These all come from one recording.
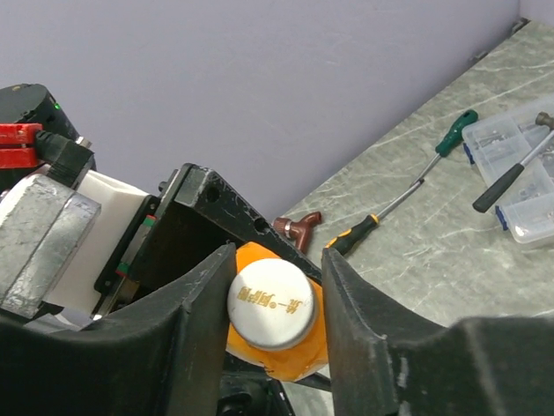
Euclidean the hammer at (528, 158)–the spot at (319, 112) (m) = 0.31
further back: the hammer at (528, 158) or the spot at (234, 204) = hammer at (528, 158)
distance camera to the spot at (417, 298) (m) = 0.51
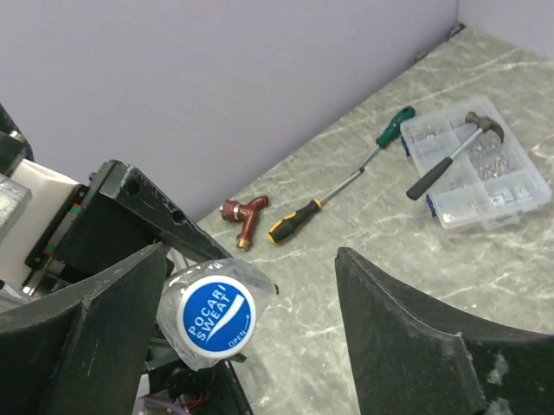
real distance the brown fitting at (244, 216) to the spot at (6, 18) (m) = 0.43
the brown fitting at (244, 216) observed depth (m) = 0.67
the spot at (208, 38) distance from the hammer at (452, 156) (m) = 0.39
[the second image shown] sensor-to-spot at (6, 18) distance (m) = 0.42
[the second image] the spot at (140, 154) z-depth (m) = 0.60
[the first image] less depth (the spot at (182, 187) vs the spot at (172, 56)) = spot at (182, 187)
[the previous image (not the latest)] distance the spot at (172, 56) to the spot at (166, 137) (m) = 0.11
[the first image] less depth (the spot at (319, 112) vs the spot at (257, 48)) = spot at (257, 48)
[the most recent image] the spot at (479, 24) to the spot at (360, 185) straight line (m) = 0.40
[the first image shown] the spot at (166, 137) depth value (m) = 0.56
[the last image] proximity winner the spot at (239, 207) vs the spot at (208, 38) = spot at (208, 38)
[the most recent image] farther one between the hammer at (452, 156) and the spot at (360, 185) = spot at (360, 185)
